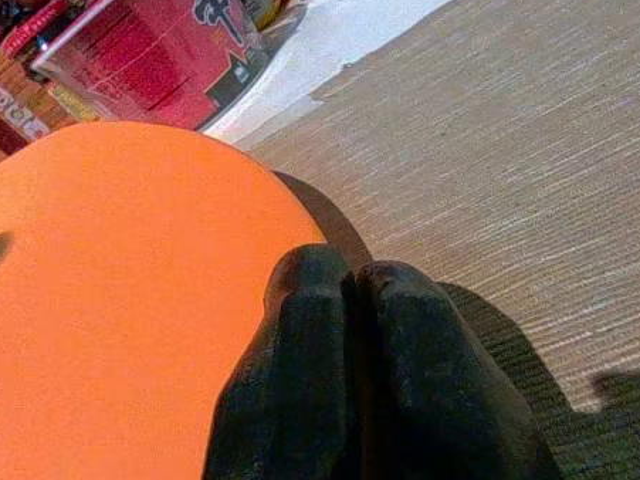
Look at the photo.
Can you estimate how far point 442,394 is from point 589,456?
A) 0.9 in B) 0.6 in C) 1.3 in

C) 1.3 in

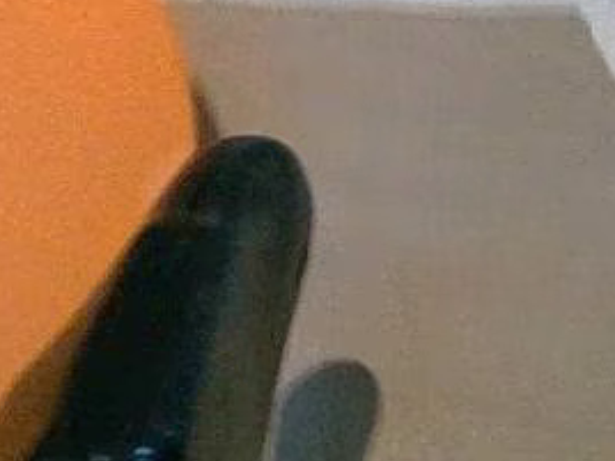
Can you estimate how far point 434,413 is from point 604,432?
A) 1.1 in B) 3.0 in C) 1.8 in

A) 1.1 in

